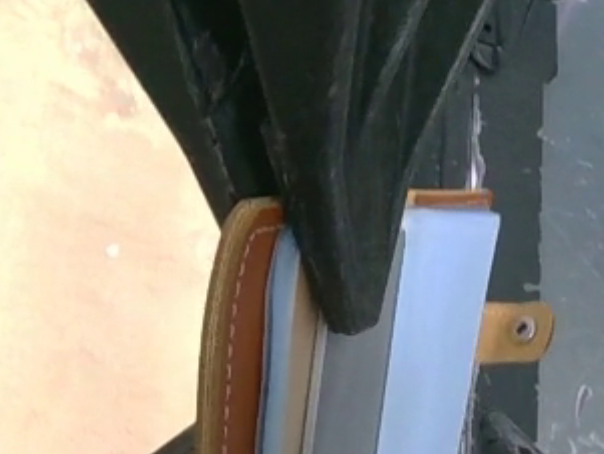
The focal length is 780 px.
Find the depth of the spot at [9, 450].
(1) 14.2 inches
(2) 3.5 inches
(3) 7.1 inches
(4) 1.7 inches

1

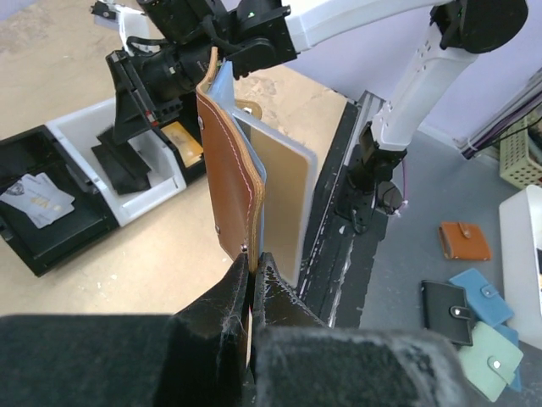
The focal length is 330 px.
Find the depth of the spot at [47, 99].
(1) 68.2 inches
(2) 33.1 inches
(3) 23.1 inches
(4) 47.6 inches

3

